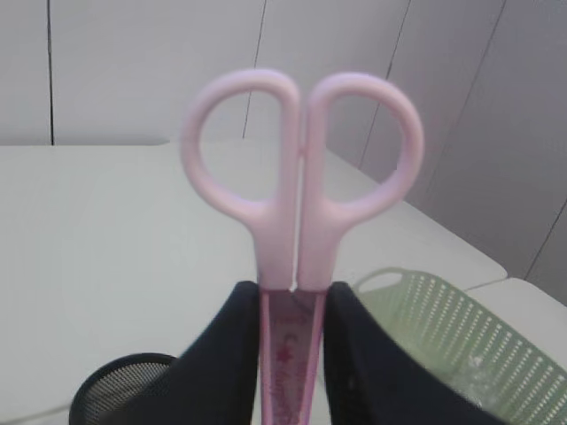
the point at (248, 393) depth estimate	9.5 centimeters.
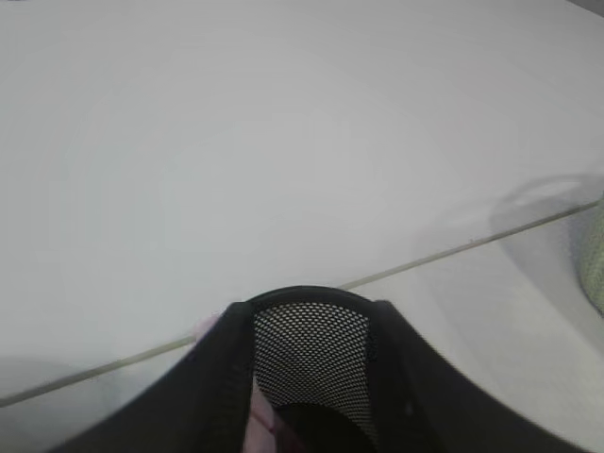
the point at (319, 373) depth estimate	19.4 centimeters.
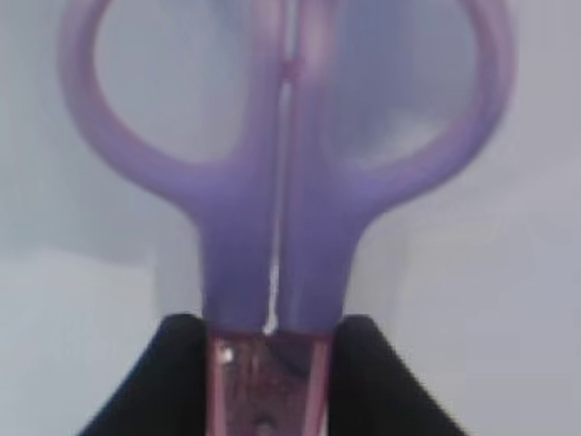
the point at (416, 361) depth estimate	16.4 centimeters.
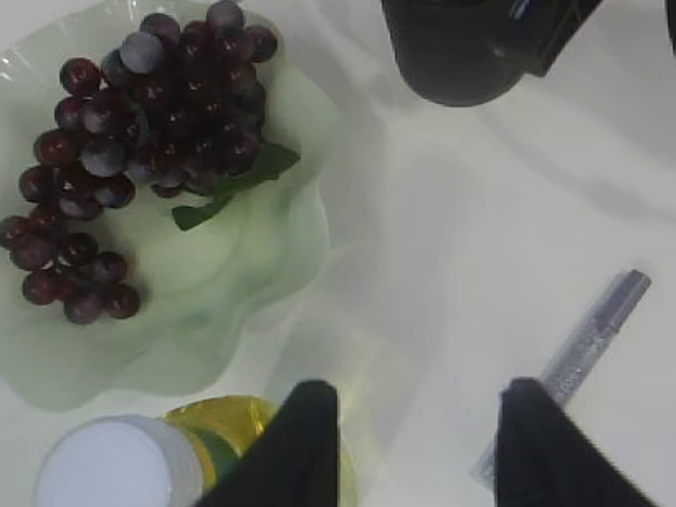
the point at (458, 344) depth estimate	41.7 centimeters.
